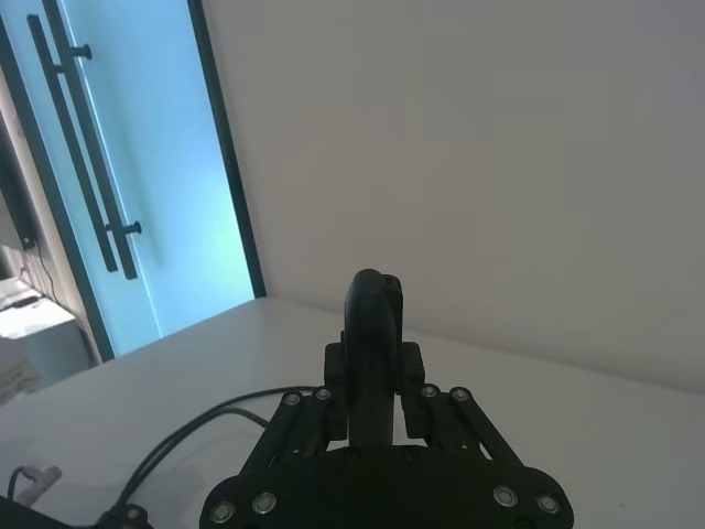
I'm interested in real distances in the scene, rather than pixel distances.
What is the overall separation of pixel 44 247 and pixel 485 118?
186.7 centimetres

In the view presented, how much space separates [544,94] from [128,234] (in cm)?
114.4

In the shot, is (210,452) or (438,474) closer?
(438,474)

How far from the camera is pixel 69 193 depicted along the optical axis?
4.672ft

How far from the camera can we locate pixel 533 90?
413 mm

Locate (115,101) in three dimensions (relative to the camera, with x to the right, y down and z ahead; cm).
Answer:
(-58.7, -39.9, 105.1)

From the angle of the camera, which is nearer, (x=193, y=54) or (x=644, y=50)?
(x=644, y=50)

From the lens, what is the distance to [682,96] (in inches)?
13.44

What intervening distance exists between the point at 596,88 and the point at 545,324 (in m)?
0.24

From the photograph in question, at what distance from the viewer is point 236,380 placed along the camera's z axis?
50.3 cm

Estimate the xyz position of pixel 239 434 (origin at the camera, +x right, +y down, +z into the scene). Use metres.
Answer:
(-0.111, 0.164, 0.416)

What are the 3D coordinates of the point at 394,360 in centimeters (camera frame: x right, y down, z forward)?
(1.5, 3.5, 15.7)

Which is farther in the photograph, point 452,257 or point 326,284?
point 326,284

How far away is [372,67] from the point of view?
525mm

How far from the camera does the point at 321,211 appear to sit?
66.6 cm

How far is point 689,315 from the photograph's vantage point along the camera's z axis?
1.264ft

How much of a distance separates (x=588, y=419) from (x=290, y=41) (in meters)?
0.58

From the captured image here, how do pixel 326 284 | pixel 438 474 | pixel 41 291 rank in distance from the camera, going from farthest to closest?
pixel 41 291
pixel 326 284
pixel 438 474

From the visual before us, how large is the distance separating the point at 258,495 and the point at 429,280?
18.99 inches

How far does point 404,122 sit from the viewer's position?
51.9 centimetres

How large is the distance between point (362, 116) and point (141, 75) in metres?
0.64

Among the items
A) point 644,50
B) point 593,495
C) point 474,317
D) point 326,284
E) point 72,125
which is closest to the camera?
point 593,495

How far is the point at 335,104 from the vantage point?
1.911ft
